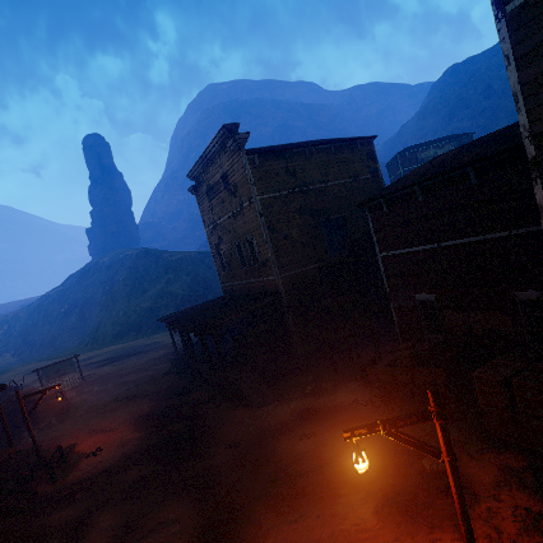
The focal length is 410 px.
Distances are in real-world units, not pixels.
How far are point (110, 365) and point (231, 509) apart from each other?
1305 inches

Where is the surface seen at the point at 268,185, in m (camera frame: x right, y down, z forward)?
(-0.10, -4.29, 20.43)

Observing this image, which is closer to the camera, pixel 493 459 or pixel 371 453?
pixel 493 459

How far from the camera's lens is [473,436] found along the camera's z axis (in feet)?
34.1

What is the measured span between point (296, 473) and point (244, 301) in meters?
11.7

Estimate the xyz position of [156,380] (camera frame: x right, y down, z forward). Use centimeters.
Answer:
(-769, 737, 2836)

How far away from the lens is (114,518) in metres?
12.2

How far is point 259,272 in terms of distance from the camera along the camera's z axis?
2219 cm

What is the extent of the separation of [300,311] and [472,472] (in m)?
11.9

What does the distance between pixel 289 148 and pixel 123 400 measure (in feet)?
58.3

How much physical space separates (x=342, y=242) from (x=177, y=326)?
41.0ft

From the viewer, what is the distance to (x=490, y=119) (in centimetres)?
7351

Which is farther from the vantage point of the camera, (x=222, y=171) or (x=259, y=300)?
(x=222, y=171)

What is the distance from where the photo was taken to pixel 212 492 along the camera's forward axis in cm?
1189

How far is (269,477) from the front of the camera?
38.5 ft

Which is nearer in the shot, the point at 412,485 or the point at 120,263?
the point at 412,485

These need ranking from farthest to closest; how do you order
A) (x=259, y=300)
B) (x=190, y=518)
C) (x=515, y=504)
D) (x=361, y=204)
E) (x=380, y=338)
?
(x=380, y=338) → (x=259, y=300) → (x=361, y=204) → (x=190, y=518) → (x=515, y=504)

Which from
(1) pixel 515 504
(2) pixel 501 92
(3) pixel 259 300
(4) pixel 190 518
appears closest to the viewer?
(1) pixel 515 504

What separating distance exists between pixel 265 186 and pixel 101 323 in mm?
52846

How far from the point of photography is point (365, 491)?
9.72 m

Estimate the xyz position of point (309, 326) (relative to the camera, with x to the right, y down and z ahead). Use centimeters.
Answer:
(198, 283, 2075)

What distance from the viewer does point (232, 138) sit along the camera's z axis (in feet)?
65.2

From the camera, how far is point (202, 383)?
23927 millimetres
